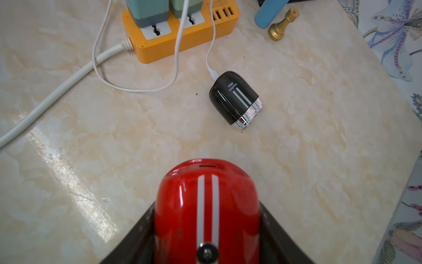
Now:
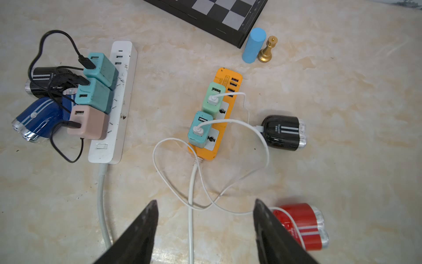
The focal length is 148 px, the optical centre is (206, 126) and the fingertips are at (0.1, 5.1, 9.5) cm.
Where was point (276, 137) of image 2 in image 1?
[222, 92]
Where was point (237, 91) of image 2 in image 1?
[223, 24]
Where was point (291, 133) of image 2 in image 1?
[241, 100]
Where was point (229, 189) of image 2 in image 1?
[134, 100]
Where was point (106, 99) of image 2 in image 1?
out of view
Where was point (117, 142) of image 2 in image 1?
out of view
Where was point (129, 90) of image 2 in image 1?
out of view
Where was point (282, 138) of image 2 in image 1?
[228, 98]
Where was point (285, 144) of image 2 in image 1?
[224, 105]
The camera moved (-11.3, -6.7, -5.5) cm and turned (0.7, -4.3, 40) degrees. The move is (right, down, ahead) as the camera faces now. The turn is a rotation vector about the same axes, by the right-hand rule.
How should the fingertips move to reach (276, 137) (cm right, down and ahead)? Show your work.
Same point in image 1: (222, 92)
Lens distortion: small
With the camera's turn undone = (222, 92) rotated by (-0.7, 4.3, -40) degrees = (207, 88)
Parallax in x = 207 - 276 = -69 px
Pixels from centre = 207 - 206 = 1 px
Depth = (focal length · move right - pixels from centre · move ahead) / parallax = (148 · (-11.3) - 1 · (-5.5)) / (-69) = (-1672.4 - (-5.5)) / (-69) = -1666.9 / (-69) = 24.2 cm
Right of the camera = (x - centre x) · depth / focal length = (276 - 206) · 24.2 / 148 = 11.4 cm
Down from the camera = (y - centre y) · depth / focal length = (137 - 126) · 24.2 / 148 = 1.8 cm
Offset = (right, down, depth) - fingertips = (11.4, 1.8, 24.2) - (0.1, 5.1, 9.5) = (11.3, -3.3, 14.7) cm
Between the fingers? no
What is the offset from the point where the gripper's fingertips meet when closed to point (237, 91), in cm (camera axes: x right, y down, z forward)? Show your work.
Same point in image 1: (223, 24)
Lens distortion: small
With the camera's turn undone = (223, 24) rotated by (-0.7, 4.3, -40) degrees = (165, 36)
Parallax in x = 165 - 237 = -72 px
Pixels from centre = 165 - 206 = -41 px
Depth = (focal length · move right - pixels from centre · move ahead) / parallax = (148 · (-11.3) - (-41) · (-5.5)) / (-72) = (-1672.4 - 225.5) / (-72) = -1897.9 / (-72) = 26.4 cm
Right of the camera ≈ 5.5 cm
Down from the camera ≈ -5.9 cm
Offset = (right, down, depth) - fingertips = (5.5, -5.9, 26.4) - (0.1, 5.1, 9.5) = (5.4, -11.0, 16.9) cm
Between the fingers? no
